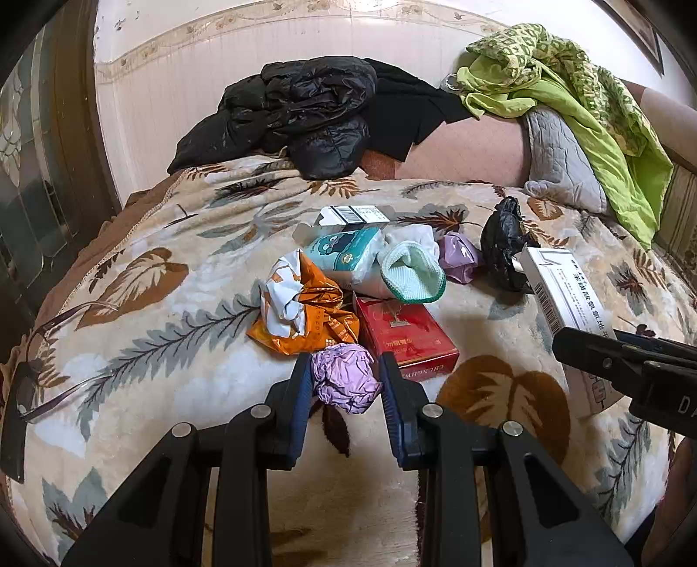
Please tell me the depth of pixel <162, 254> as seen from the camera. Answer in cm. 28.8
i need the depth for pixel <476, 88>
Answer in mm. 519
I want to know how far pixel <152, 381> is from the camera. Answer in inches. 6.4
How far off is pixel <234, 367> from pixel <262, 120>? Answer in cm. 52.4
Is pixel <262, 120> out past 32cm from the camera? yes
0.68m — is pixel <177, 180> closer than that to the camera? yes
